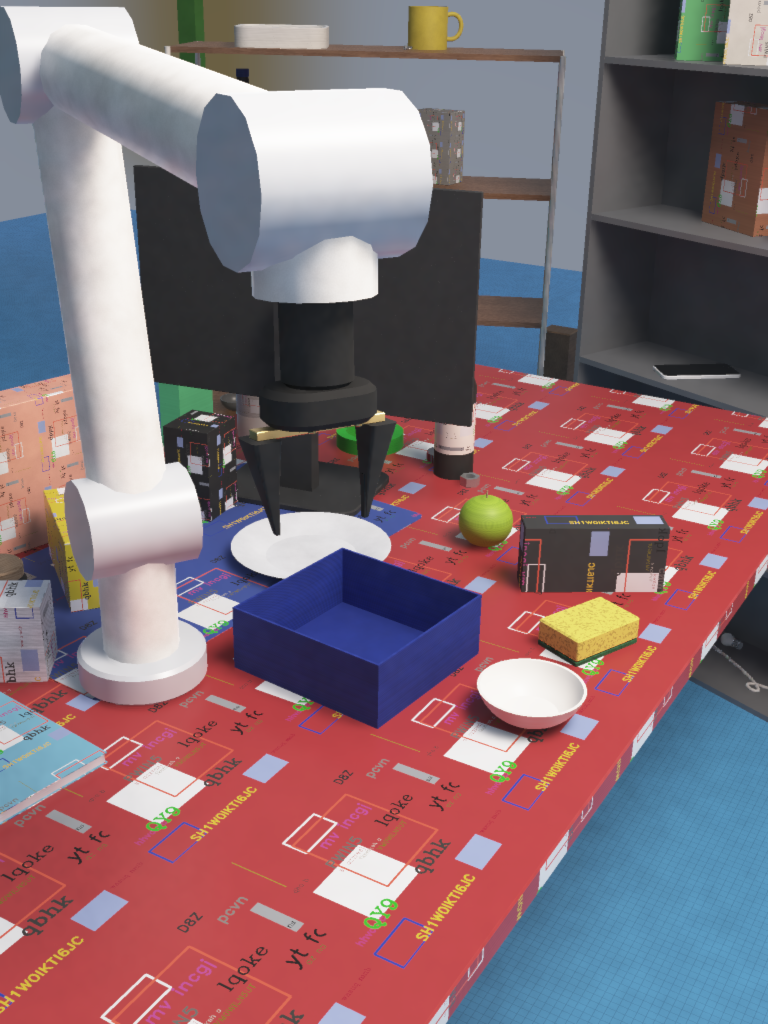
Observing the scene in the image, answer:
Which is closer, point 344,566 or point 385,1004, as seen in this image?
point 385,1004

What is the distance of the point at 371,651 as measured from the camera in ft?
4.411

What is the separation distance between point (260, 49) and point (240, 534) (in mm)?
1459

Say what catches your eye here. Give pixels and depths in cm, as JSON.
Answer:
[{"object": "nut", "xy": [469, 480], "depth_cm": 178.4}]

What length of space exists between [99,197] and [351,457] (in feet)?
2.685

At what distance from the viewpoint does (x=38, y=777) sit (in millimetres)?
1109

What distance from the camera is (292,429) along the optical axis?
0.756 metres

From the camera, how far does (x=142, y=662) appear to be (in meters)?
1.248

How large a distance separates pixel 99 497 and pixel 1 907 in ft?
1.268

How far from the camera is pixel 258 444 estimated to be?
75.4cm

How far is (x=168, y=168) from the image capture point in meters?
0.873

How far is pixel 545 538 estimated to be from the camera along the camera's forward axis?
145.7cm

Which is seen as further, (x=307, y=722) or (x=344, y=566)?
(x=344, y=566)

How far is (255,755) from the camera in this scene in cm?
116.7

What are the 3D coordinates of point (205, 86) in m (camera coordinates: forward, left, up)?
(0.819, 0.120, 0.287)

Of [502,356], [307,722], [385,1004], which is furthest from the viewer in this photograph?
[502,356]

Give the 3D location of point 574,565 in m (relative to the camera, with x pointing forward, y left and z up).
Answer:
(1.474, -0.231, -0.065)

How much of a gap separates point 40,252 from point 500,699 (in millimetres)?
5434
